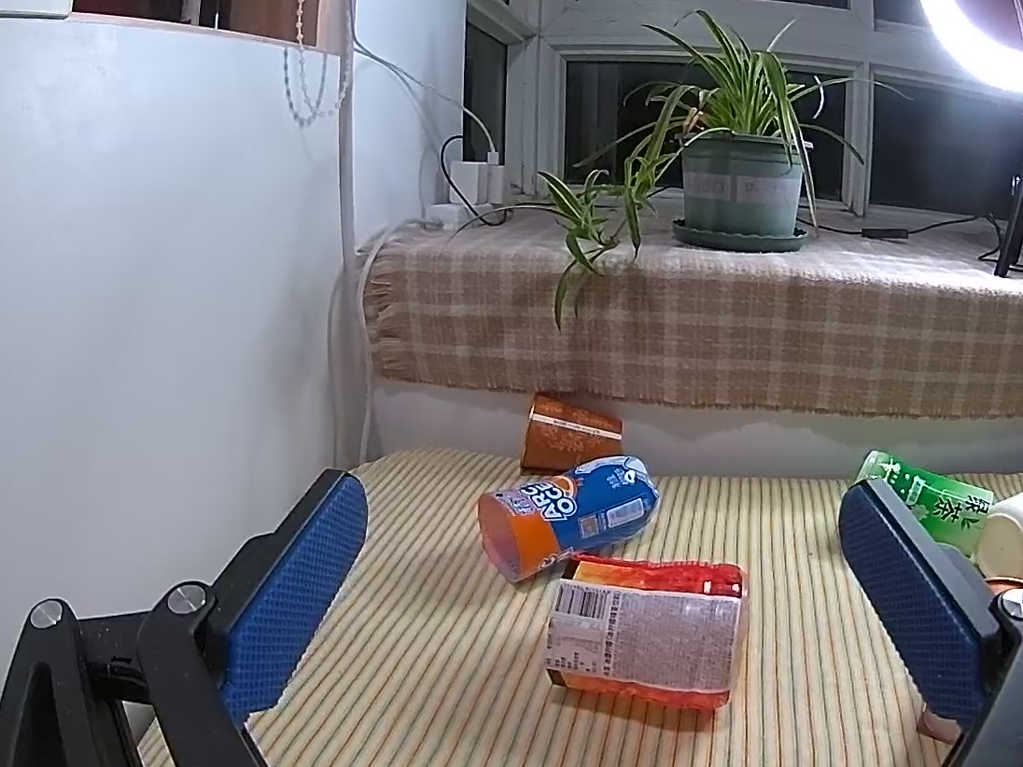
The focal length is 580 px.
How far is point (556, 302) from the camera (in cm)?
50.0
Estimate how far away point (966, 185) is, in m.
1.116
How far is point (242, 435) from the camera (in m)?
0.387
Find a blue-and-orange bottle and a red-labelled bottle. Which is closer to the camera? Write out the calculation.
Blue-and-orange bottle: at (567, 516), depth ≈ 36.9 cm
Red-labelled bottle: at (651, 637), depth ≈ 24.3 cm
Depths: 24.3 < 36.9
Answer: red-labelled bottle
